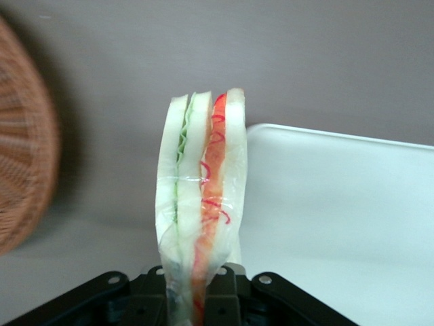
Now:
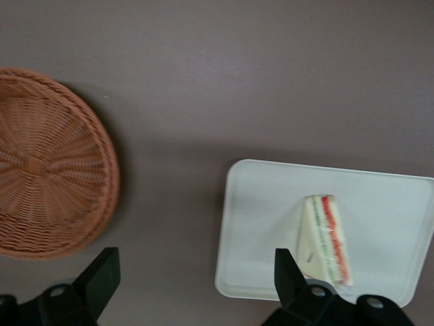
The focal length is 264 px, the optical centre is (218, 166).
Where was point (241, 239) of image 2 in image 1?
[249, 248]
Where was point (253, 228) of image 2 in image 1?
[268, 232]
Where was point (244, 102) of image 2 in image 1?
[262, 31]
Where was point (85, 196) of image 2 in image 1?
[15, 175]
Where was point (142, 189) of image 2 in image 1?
[102, 167]
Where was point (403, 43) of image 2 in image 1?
out of view
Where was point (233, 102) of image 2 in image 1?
[244, 30]
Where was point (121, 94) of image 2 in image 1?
[66, 13]
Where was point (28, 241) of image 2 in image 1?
out of view
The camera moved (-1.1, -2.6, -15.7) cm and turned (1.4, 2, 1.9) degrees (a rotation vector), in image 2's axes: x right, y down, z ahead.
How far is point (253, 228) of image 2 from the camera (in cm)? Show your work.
In image 1: (268, 232)
Lens distortion: small
Without the rotation = (268, 232) rotated by (-1.4, -2, -1.9) degrees = (261, 237)
Parallax in y = 237 - 228 = 9 px, too small to triangulate
Estimated depth ~ 46.9 cm
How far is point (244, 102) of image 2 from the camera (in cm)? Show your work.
In image 1: (262, 31)
Lens distortion: small
Without the rotation = (262, 31) rotated by (-1.4, -2, -1.9) degrees = (248, 38)
Parallax in y = 38 - 102 = -64 px
Pixels from centre = 38 - 166 = -128 px
Depth = (focal length * move down - pixels from centre * move ahead) / parallax = (264 * (-2.6) - (-128) * (-15.7)) / (-64) = (-686.4 - 2009.6) / (-64) = -2696 / (-64) = 42.1 cm
